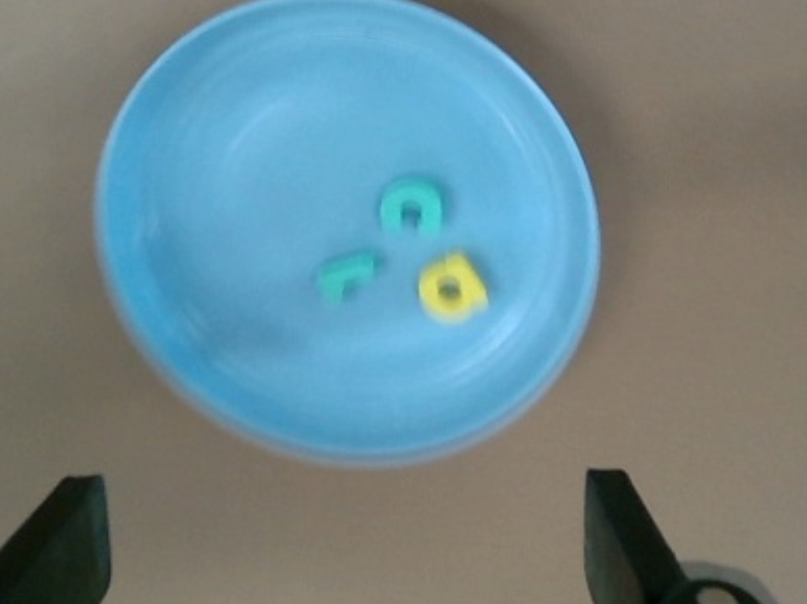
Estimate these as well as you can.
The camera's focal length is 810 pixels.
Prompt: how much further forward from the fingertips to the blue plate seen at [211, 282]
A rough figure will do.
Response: 18 cm

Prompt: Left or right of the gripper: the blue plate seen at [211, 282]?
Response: left

